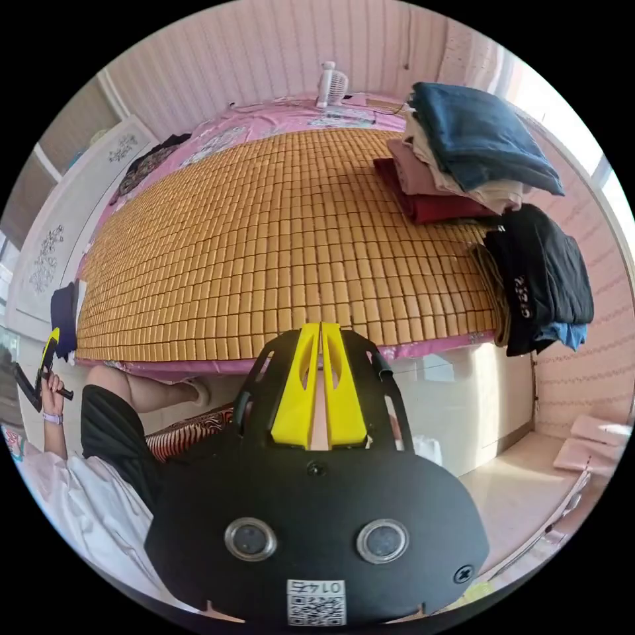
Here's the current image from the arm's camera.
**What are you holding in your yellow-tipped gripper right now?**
Nothing

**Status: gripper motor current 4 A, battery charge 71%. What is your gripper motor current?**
4 A

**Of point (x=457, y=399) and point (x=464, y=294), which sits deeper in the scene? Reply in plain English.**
I'd go with point (x=457, y=399).

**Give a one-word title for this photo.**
Laundry

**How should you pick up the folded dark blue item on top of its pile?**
Grip it gently by a folded edge and support it so that it doesn't unfold or topple the pile.

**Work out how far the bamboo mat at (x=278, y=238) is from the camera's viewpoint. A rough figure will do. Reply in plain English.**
Maybe 31 cm.

